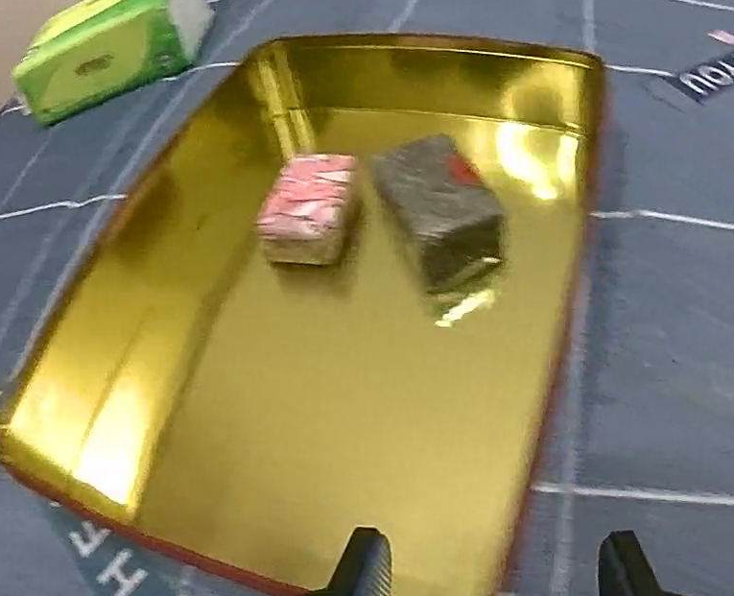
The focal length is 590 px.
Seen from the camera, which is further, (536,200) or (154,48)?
(154,48)

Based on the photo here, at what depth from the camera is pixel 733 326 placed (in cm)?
19.4

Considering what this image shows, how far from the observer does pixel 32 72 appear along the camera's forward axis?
360 millimetres

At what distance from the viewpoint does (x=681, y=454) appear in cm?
17.0

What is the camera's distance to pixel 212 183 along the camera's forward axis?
0.276m

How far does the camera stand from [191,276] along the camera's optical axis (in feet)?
0.847

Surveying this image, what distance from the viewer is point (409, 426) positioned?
0.198 metres

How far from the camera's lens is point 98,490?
20.5cm

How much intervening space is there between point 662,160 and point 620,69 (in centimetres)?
8.5

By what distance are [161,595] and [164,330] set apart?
0.109 metres

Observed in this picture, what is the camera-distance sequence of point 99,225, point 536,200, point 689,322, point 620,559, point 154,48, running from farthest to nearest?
point 154,48
point 99,225
point 536,200
point 689,322
point 620,559

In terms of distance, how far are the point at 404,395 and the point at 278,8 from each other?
35.3 centimetres

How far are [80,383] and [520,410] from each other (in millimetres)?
167

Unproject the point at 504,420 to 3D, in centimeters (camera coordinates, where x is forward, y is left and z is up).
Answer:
(19.1, -4.6, -4.1)

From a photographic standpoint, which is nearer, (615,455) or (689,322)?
(615,455)

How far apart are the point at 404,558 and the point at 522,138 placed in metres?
0.199

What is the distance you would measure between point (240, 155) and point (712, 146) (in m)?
0.237

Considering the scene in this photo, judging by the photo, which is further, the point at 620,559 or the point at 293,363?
the point at 293,363

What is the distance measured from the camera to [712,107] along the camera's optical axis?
0.898 ft

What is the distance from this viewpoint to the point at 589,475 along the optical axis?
0.569 feet

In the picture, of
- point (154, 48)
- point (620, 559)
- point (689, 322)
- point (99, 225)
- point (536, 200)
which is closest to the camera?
point (620, 559)

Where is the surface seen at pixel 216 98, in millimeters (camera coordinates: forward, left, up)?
(265, 74, 95)

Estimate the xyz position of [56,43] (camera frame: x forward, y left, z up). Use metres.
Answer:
(0.357, 0.232, 0.187)
